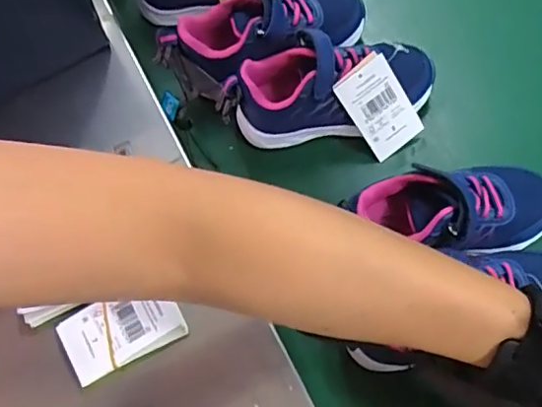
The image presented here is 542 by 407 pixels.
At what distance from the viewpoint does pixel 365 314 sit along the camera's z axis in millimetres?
247

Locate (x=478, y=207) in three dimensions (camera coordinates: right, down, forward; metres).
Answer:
(0.148, 0.003, 0.378)

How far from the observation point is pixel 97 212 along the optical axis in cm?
21.8

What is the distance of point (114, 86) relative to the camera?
1.839 feet

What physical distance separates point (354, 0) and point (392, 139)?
13.5 centimetres

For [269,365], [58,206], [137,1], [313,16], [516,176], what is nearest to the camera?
[58,206]

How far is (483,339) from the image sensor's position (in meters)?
0.243

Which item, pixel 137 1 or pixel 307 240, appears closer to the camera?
pixel 307 240

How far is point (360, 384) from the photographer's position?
392 mm

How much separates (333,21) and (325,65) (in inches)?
2.85

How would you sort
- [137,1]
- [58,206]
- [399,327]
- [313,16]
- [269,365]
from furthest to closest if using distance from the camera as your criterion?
1. [269,365]
2. [137,1]
3. [313,16]
4. [399,327]
5. [58,206]

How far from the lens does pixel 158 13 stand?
55.3 cm

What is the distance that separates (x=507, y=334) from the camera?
238 millimetres

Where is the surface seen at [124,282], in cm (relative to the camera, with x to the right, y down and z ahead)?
(-5.9, 3.2, 23.3)

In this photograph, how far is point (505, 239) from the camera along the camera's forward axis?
0.397 metres

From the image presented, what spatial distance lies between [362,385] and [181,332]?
5.32 inches

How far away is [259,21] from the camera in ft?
1.513

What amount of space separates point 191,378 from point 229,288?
17.27 inches

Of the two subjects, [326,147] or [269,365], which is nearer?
[326,147]

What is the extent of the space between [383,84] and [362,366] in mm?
223

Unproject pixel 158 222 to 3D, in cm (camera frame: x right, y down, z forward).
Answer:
(-4.3, 0.7, 22.1)

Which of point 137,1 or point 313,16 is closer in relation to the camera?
point 313,16

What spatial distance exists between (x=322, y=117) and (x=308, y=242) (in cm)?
24.2
